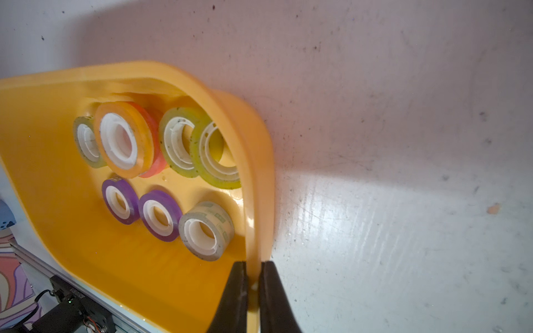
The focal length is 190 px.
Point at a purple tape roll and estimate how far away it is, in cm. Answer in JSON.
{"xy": [156, 199], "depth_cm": 17.4}
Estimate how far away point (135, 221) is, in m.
0.214
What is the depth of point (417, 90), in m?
0.095
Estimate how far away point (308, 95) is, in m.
0.115
